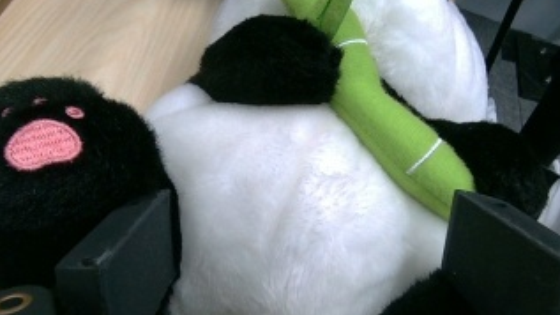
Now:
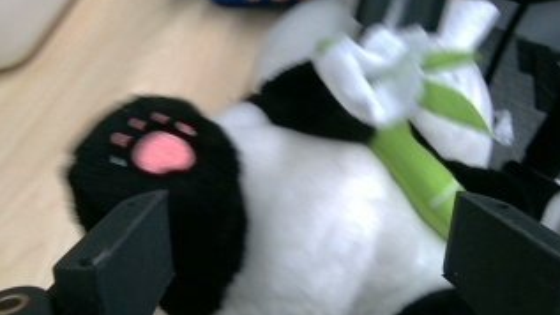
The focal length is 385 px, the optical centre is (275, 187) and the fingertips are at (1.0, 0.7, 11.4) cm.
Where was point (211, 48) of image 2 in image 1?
[185, 24]
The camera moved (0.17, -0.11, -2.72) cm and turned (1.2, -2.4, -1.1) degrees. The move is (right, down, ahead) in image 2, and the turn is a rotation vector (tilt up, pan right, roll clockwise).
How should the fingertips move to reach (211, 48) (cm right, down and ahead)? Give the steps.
Match in image 1: (185, 24)
Lens distortion: small
Corrected for the turn = (185, 24) rotated by (-1.2, 2.4, 1.1) degrees = (206, 33)
Shift in y = 33 − 48 = -15 px
Pixels from centre = 33 − 187 = -154 px
Depth = (focal length × move down − pixels from centre × move ahead) / shift = (385 × (-0.11) − (-154) × (-2.72)) / (-15) = (-42.35 − 418.88) / (-15) = -461.23 / (-15) = 30.7 cm
Right of the camera = (x − centre x) × depth / focal length = (211 − 275) × 30.7 / 385 = -5.1 cm
Down from the camera = (y − centre y) × depth / focal length = (48 − 187) × 30.7 / 385 = -11.1 cm
Offset = (right, down, depth) − fingertips = (-5.1, -11.1, 30.7) − (1.0, 0.7, 11.4) = (-6.1, -11.8, 19.3) cm
Is that point where the fingertips would close? no
